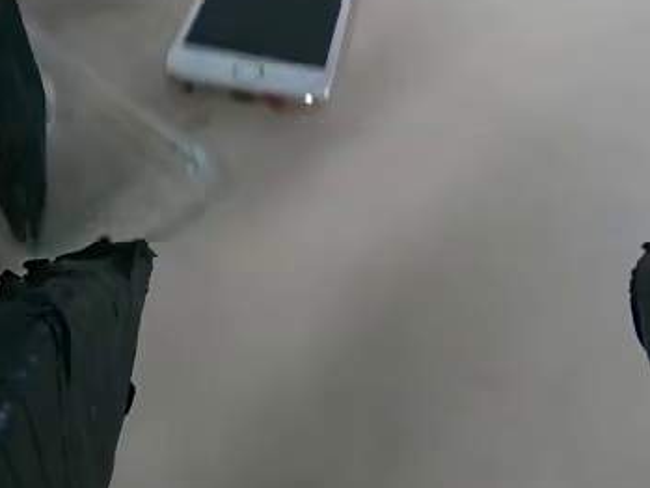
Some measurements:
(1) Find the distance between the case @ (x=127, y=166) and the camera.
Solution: about 8.3 inches
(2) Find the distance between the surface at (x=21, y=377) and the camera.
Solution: about 2.5 inches
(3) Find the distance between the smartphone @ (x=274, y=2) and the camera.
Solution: about 10.1 inches
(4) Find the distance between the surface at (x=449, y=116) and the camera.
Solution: about 9.2 inches
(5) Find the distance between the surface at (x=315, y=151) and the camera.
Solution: about 8.7 inches
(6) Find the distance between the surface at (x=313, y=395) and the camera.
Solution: about 6.7 inches
